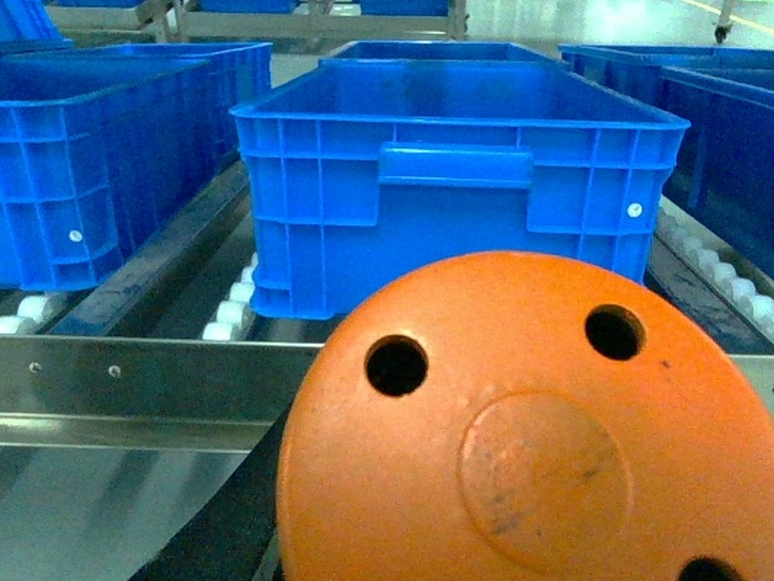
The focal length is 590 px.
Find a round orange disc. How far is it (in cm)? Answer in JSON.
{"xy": [515, 420], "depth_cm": 7.0}
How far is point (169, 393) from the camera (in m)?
0.419
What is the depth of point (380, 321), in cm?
7.9
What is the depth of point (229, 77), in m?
0.965
